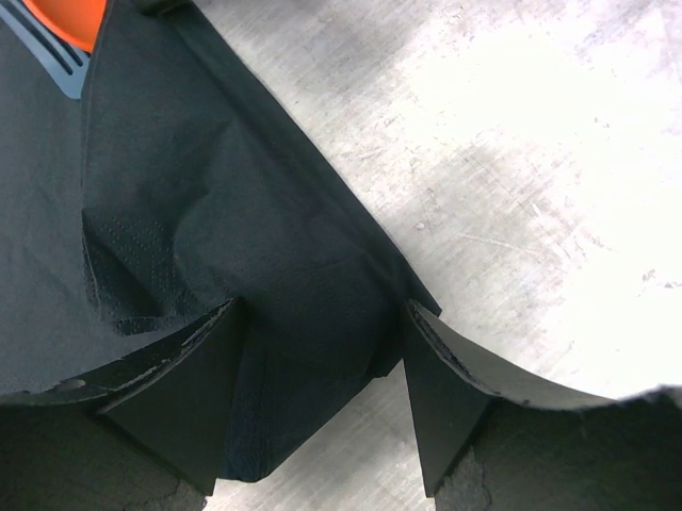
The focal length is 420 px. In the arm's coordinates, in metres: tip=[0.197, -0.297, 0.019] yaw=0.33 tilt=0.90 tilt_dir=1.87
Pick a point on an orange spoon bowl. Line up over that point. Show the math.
Orange spoon bowl: at (75, 20)
Going straight down, the gripper lands at: (324, 308)
Gap right in the image ≈ -0.088 m
Gap up in the image ≈ 0.099 m
Image right, in the arm's axes = (cos(yaw), sin(yaw)) = (cos(0.33), sin(0.33)) = (0.946, 0.324)
Image up, in the arm's axes = (-sin(yaw), cos(yaw)) = (-0.324, 0.946)
Move = gap right × image right + gap up × image up = -0.088 × (0.946, 0.324) + 0.099 × (-0.324, 0.946) = (-0.115, 0.065) m
Target = tip + move = (0.197, -0.297) + (-0.115, 0.065) = (0.082, -0.232) m
Distance to move = √((-0.115)² + 0.065²) = 0.132 m
Already lined up (within 0.02 m)? 0.132 ≥ 0.02, so no
